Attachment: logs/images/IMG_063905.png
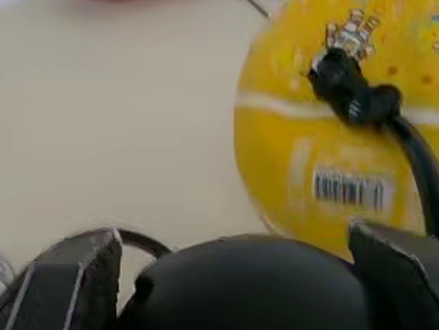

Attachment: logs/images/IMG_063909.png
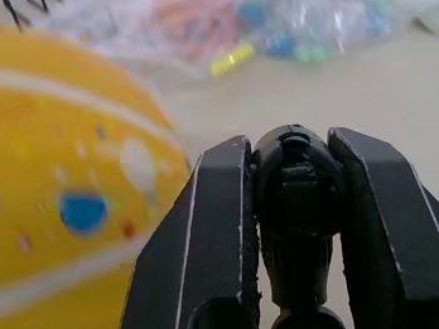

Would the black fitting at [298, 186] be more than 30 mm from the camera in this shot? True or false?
True
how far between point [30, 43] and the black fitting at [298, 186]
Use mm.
125
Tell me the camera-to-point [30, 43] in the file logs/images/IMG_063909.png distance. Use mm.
169
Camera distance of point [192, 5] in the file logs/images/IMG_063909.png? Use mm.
481
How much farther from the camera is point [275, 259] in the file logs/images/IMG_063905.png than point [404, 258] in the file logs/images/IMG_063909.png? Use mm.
20
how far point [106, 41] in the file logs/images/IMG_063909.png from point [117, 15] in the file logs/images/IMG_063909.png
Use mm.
48
